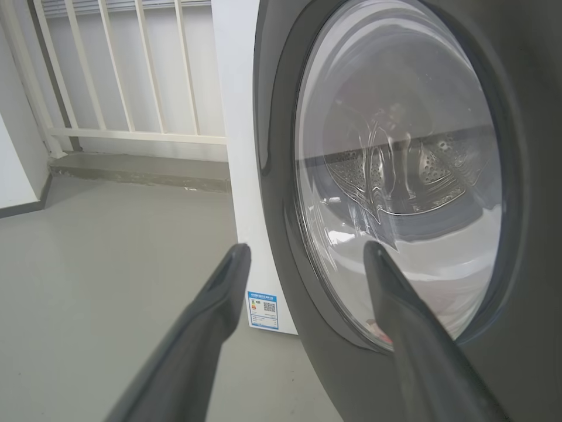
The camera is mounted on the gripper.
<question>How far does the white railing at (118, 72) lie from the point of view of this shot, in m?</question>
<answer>1.63 m, roughly.</answer>
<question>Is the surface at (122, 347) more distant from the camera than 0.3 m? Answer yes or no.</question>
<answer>yes</answer>
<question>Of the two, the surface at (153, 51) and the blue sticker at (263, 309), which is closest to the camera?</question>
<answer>It's the blue sticker at (263, 309).</answer>
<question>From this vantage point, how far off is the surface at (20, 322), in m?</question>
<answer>Maybe 0.81 m.</answer>
